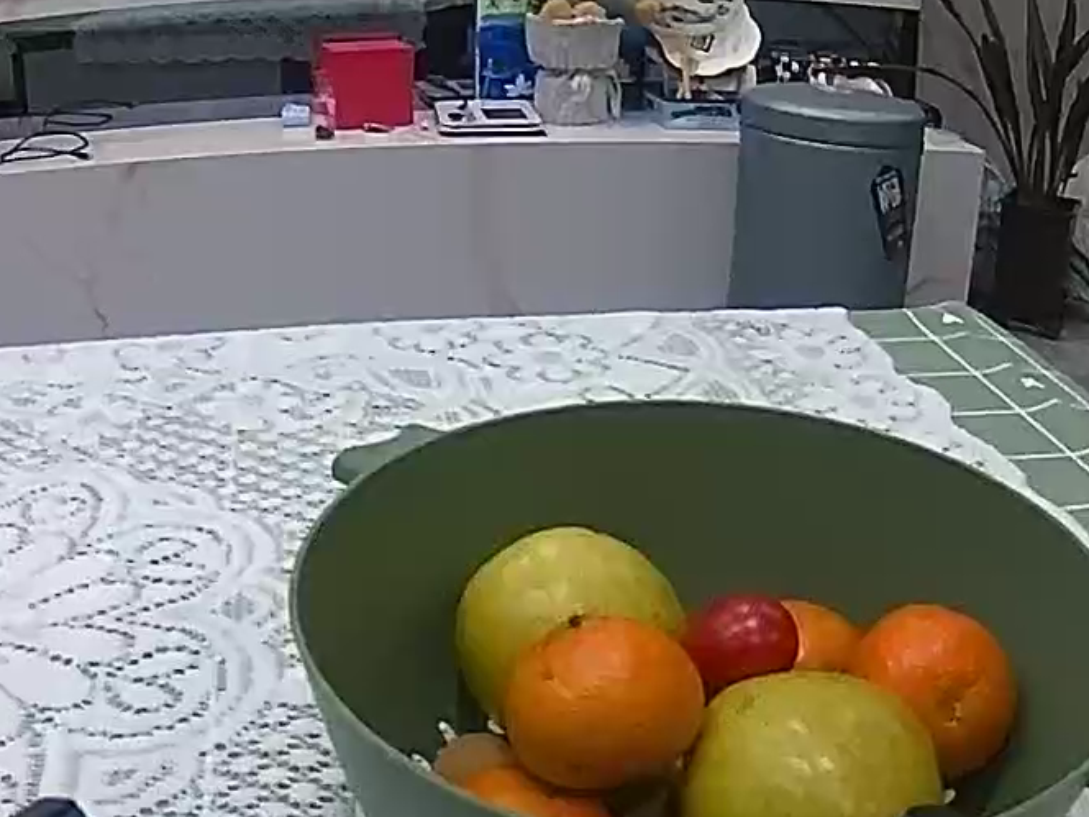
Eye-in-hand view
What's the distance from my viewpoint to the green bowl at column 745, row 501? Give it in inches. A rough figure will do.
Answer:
approx. 15 inches
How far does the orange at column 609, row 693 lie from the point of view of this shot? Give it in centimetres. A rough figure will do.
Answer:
approx. 27 centimetres
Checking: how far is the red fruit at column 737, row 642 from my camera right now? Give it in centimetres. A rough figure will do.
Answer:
approx. 31 centimetres
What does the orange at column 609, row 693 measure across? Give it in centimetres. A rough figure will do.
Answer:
approx. 5 centimetres
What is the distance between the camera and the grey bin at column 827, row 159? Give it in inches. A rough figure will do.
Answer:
approx. 58 inches
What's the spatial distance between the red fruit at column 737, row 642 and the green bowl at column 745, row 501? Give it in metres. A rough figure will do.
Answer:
approx. 0.07 metres
